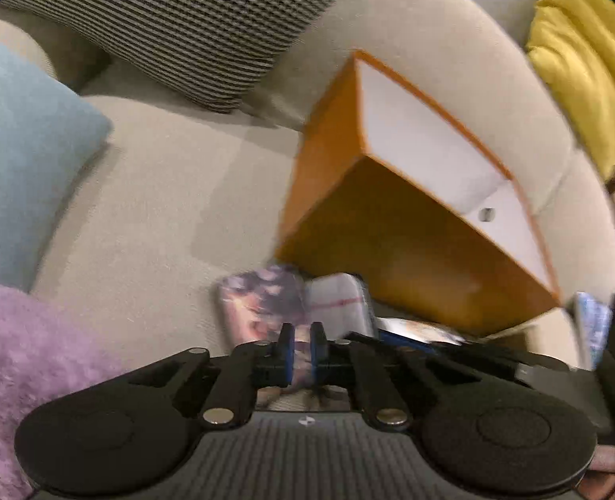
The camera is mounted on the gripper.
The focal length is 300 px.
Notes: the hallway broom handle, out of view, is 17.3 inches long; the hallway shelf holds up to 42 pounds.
Please report the distance between the lens and pixel column 236, row 399. Use inches. Leave out the unit.
2.6

Tell me the distance from the camera to the sofa seat at column 166, row 217. Use inches. Leave out the unit.
7.3

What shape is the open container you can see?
It is a rectangular box.

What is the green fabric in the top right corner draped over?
It's yellow, not green, and it's over the sofa.

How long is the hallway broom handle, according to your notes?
The hallway broom handle is 17.3 inches long.

Pixel column 152, row 232 is how far from the camera? Use inches. Leave out the unit.
6.9

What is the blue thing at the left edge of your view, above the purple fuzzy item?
A cushion

Give the depth of the spot at column 254, row 308 relative to the camera. Use inches. Leave out the unit.
6.6

